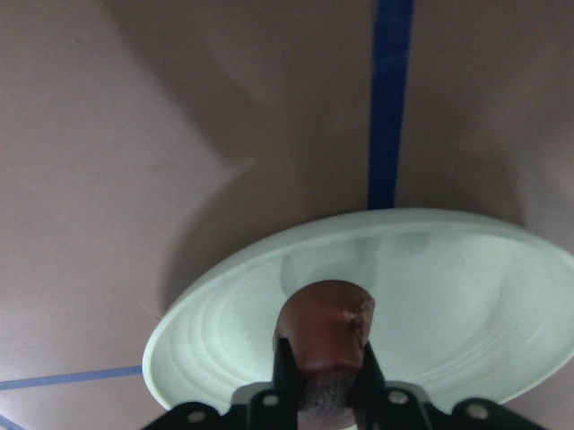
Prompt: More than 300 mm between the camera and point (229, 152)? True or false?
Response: False.

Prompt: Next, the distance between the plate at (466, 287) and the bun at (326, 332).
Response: ~85 mm.

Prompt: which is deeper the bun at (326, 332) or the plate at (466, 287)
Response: The plate.

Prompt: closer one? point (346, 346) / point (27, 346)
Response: Point (346, 346).

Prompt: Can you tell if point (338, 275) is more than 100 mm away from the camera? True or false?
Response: True.

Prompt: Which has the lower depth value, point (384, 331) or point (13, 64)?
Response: Point (13, 64).

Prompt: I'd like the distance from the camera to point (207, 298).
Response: ~188 mm.

